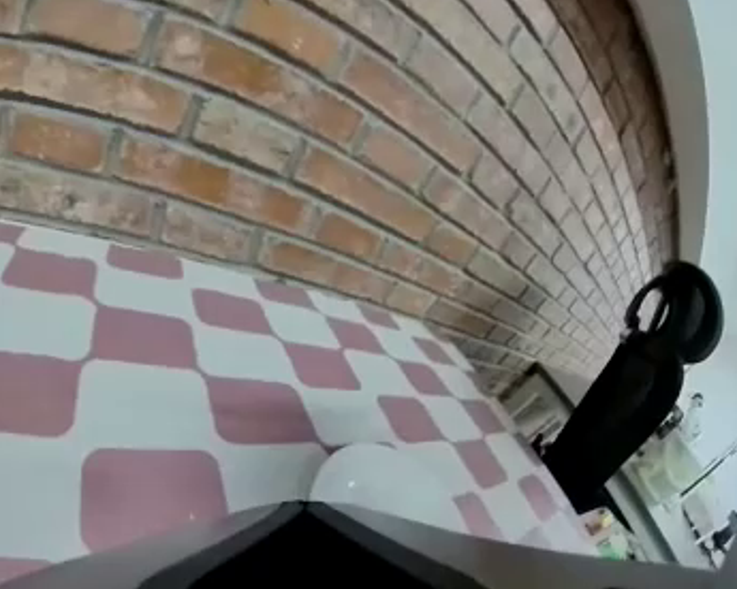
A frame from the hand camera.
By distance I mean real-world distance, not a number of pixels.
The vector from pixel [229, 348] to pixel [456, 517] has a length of 26.3 centimeters.
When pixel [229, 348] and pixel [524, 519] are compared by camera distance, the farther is pixel [524, 519].
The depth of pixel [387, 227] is 47.7 centimeters.
